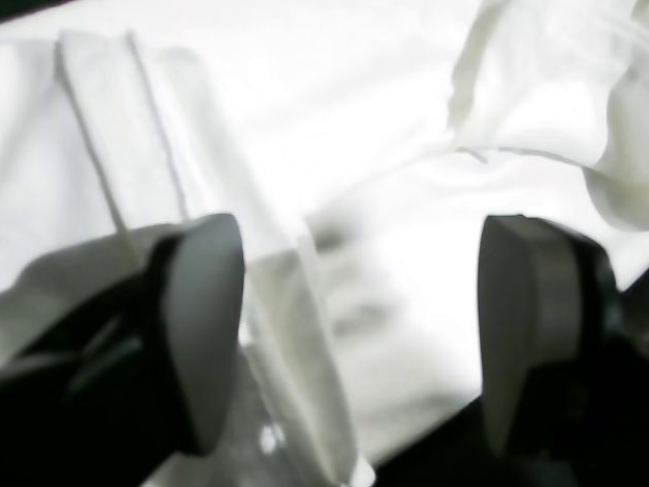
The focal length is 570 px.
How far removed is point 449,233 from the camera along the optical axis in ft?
0.631

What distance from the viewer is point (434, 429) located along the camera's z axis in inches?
7.88

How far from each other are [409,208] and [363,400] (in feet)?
0.213

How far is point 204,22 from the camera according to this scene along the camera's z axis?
0.186 metres

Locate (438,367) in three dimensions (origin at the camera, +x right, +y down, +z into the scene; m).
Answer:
(0.039, 0.042, 0.186)

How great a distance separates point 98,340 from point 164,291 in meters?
0.011

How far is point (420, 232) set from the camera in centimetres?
18.8

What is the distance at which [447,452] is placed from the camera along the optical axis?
201 millimetres

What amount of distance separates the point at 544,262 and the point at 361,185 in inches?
4.20

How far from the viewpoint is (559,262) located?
0.080 meters

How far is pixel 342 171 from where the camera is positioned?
180mm

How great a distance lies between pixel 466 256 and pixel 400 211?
2.9 cm

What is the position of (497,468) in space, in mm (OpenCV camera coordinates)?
(68, 88, 208)

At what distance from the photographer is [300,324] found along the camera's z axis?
0.159 m

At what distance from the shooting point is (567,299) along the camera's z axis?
0.078m

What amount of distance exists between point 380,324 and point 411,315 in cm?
1.1

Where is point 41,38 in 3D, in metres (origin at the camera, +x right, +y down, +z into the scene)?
(-0.077, -0.055, 0.168)

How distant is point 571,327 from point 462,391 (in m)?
0.122
